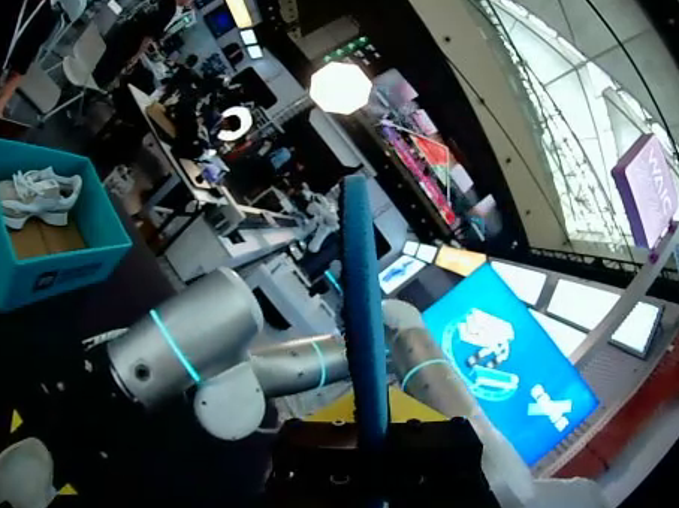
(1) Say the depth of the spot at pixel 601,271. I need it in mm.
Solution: 3674 millimetres
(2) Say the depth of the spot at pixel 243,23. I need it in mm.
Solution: 5320 millimetres
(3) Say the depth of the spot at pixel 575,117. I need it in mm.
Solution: 3650 millimetres
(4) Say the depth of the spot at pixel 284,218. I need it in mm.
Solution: 3842 millimetres
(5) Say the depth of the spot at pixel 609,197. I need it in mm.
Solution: 3588 millimetres
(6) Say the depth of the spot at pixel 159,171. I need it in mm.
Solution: 2959 millimetres
